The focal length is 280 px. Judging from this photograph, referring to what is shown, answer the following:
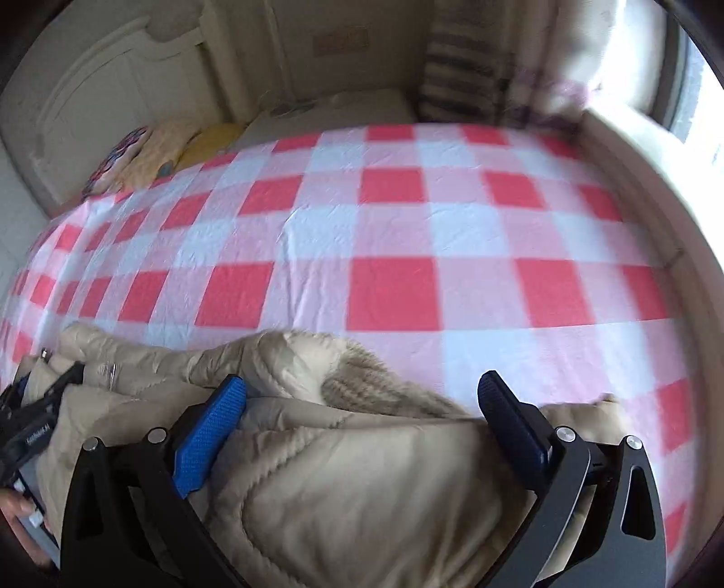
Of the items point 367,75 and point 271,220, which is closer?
point 271,220

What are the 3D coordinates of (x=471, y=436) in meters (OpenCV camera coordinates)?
(0.040, 0.049, 0.089)

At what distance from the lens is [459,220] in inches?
7.94

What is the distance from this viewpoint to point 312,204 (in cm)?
22.6

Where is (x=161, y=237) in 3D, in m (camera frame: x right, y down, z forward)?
(-0.215, -0.071, 0.240)

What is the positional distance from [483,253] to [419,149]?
149 millimetres

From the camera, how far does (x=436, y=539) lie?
0.204 ft

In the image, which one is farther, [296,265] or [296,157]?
[296,157]

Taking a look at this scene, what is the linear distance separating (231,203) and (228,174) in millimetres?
66

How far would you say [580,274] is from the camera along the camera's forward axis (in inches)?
6.49

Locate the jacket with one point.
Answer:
[362, 489]

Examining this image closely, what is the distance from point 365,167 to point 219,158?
219 millimetres

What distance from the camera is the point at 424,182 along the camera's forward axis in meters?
0.229

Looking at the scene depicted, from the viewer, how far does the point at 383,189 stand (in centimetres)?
22.8

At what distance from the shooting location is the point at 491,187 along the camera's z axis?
0.219 m

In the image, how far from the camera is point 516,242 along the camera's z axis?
0.609ft

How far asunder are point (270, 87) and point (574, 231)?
3.384 ft

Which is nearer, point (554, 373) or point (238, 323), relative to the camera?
point (554, 373)
